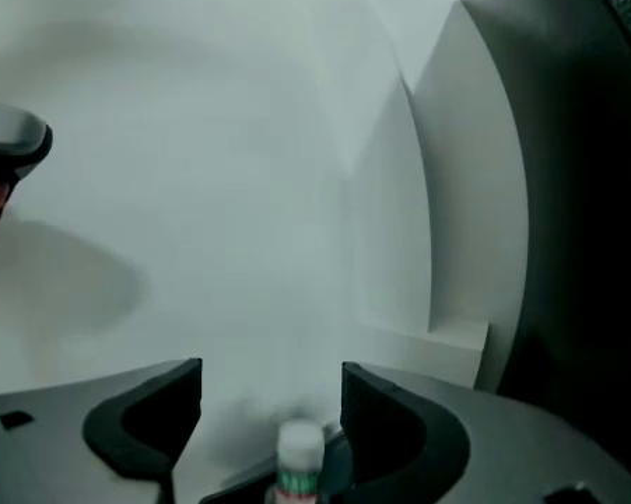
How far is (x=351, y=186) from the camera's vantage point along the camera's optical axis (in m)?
0.434

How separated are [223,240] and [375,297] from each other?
324mm

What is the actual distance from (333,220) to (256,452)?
52.0 cm

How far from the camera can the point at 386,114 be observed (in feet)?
1.178

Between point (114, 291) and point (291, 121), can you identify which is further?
point (291, 121)

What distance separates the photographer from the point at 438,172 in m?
0.388

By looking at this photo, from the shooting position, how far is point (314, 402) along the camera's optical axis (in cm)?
41.7

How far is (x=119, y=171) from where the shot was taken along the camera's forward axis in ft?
0.635

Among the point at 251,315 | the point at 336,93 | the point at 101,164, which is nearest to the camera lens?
the point at 101,164

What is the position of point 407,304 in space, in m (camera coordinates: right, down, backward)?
(0.182, 0.099, -0.402)

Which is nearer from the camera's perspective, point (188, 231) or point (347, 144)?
point (188, 231)

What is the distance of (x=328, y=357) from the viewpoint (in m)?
0.434

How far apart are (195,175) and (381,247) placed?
35.2 centimetres

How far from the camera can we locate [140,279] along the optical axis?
0.718 ft

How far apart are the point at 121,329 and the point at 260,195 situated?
11.51 inches

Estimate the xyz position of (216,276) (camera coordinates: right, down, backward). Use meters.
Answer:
(-0.146, 0.036, -0.286)

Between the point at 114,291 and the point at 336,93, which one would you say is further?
the point at 336,93

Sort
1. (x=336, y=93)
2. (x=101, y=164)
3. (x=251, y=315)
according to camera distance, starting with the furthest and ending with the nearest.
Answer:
1. (x=336, y=93)
2. (x=251, y=315)
3. (x=101, y=164)

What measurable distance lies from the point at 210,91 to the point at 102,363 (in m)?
0.439

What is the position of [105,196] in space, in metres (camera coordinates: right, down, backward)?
(-0.262, -0.077, -0.184)

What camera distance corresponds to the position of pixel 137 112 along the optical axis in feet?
0.649

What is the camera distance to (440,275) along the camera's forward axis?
0.419m

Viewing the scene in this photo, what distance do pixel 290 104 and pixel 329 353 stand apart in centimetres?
51.1
